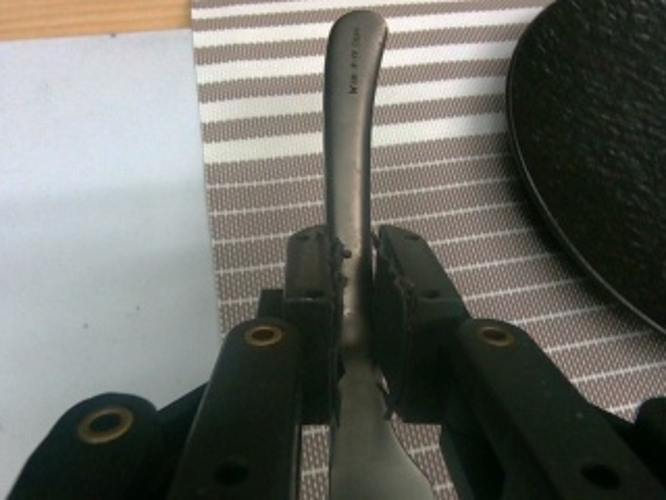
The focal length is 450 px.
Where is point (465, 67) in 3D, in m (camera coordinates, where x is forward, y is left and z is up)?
(0.232, -0.067, 0.092)

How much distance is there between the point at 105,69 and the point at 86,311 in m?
0.118

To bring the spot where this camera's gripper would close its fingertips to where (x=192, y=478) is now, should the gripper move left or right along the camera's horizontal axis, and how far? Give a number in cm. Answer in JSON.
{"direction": "left", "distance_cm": 1.8}

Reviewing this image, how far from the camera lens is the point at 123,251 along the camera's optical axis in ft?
0.576

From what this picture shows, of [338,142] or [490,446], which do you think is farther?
[338,142]

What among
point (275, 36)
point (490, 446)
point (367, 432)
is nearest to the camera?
point (490, 446)

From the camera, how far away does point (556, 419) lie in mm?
53

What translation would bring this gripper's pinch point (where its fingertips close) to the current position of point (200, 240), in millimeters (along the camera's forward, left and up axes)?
(67, 57, 11)

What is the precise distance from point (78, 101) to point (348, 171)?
0.163m

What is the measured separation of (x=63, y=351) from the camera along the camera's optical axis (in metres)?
0.159

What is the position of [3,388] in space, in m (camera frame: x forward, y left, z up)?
(0.152, 0.116, -0.049)

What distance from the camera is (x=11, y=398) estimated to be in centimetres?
15.1

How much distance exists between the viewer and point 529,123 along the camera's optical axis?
0.196m

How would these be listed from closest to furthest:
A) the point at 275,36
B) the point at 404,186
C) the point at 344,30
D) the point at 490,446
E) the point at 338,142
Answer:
the point at 490,446, the point at 338,142, the point at 344,30, the point at 404,186, the point at 275,36

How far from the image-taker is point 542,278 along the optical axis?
7.51 inches

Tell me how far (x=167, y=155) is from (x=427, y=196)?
115 mm

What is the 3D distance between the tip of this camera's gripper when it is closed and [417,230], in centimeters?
8.7

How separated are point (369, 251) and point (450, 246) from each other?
0.335 feet

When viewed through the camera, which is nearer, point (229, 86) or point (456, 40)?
point (229, 86)

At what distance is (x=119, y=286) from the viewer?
0.558ft

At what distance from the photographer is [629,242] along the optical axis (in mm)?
187

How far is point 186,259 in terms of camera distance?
0.177 m

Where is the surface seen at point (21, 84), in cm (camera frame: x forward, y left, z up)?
(20.0, 14.4, 7.7)

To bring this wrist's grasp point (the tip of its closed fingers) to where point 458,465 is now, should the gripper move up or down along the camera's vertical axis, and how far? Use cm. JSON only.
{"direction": "down", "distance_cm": 2.6}

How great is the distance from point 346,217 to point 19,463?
140 millimetres

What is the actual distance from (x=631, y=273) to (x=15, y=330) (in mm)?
232

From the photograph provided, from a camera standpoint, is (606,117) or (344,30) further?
(606,117)
